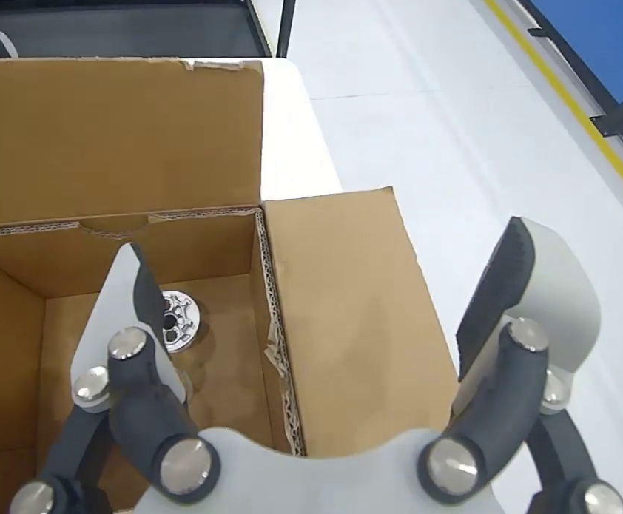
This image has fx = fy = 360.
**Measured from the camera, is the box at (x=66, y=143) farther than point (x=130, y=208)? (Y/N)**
N

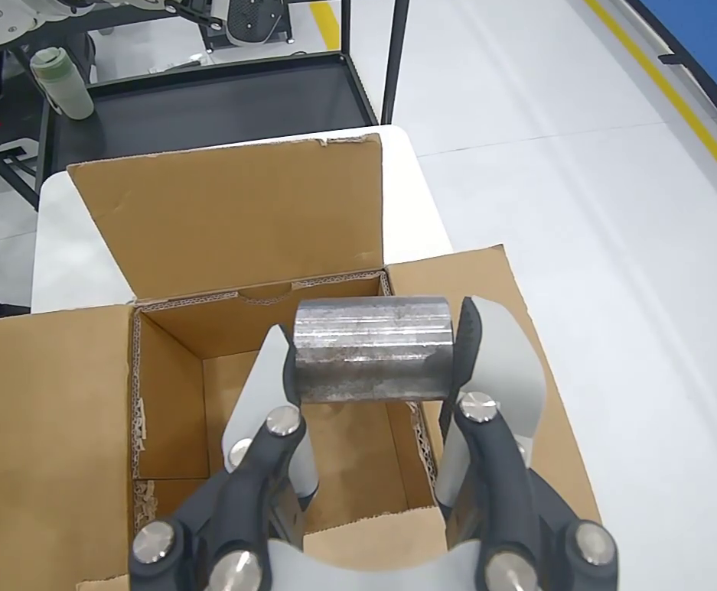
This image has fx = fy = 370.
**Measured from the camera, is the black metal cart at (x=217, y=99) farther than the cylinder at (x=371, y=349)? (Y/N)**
Y

